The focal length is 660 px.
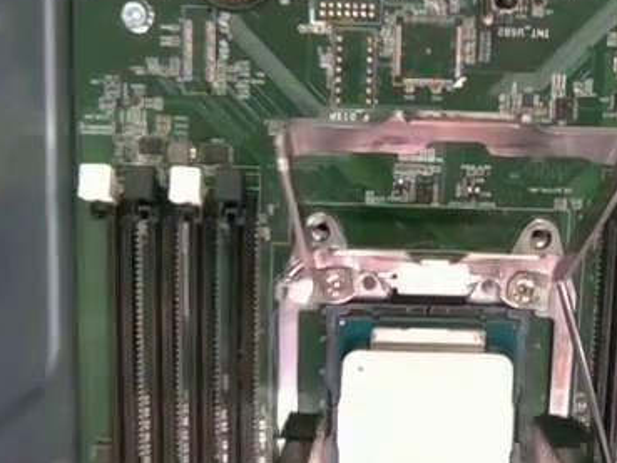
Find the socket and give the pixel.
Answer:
(547,363)

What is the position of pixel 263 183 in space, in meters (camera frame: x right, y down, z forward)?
(-0.011, -0.013, 0.172)

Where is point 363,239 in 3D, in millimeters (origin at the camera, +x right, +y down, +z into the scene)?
(15, 2, 171)

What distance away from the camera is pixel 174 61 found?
0.556 ft

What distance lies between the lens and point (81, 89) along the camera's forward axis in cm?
17.4

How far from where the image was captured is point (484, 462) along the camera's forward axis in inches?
6.69

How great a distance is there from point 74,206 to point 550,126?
12.4 cm

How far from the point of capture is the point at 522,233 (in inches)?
6.52

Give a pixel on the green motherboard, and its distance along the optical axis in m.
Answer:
[427, 44], 0.161 m

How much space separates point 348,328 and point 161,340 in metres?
0.050

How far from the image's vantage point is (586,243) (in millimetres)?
164

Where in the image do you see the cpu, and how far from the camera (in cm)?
(425, 432), 17.0 cm

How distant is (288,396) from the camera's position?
0.180m

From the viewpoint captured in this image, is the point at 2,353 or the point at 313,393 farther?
the point at 313,393

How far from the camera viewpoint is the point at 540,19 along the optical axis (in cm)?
15.7

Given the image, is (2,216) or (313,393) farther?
(313,393)

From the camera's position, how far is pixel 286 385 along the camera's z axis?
0.179m

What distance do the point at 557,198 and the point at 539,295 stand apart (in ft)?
0.083

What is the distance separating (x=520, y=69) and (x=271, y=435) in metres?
0.117

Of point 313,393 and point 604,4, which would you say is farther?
point 313,393
